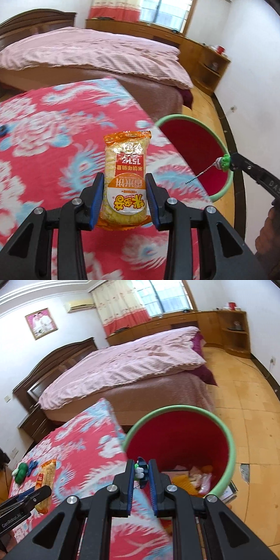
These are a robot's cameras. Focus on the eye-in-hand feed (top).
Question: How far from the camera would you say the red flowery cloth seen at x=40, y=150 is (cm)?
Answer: Roughly 17 centimetres from the viewpoint.

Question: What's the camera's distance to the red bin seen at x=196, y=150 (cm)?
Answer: 42 centimetres from the camera.

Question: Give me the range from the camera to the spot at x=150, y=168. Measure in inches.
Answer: Looks like 8 inches.

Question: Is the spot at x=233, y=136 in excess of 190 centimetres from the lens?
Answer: No.

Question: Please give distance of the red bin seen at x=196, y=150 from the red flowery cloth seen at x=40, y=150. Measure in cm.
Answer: Approximately 43 centimetres.

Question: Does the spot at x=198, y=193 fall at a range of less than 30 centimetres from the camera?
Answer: Yes.

